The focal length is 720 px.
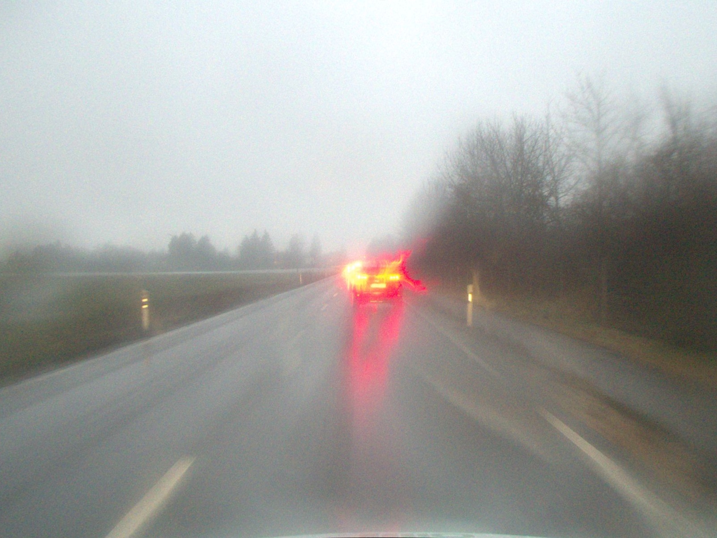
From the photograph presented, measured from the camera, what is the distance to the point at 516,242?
4189 cm

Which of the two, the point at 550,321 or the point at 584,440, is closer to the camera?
the point at 584,440

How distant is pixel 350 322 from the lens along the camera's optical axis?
79.9 feet

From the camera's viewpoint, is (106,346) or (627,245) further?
(627,245)

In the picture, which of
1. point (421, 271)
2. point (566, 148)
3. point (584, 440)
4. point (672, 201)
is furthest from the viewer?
point (566, 148)

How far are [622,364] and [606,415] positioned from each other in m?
4.77

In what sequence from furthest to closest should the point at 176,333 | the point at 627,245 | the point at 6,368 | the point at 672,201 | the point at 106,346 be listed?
the point at 627,245
the point at 672,201
the point at 176,333
the point at 106,346
the point at 6,368

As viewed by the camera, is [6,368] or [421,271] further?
[421,271]

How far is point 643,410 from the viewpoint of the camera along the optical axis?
8357 mm

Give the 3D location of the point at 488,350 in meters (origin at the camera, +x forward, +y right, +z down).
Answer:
(13.72, 2.48, 1.48)

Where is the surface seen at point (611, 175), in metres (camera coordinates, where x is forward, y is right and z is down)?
(21.87, 7.73, -2.72)

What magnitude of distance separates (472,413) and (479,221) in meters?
45.5

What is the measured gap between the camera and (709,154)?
16.6 m

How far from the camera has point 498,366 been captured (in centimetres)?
1119

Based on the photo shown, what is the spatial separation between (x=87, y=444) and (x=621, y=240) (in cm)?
1921

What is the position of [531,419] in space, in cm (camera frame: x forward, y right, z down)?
(736, 177, 147)

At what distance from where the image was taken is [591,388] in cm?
988

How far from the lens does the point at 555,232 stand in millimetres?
37902

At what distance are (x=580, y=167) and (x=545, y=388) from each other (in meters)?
25.5

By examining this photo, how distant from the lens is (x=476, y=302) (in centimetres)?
1915

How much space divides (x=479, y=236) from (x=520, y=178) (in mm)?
8419

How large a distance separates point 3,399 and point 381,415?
5450mm

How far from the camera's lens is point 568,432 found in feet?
23.1
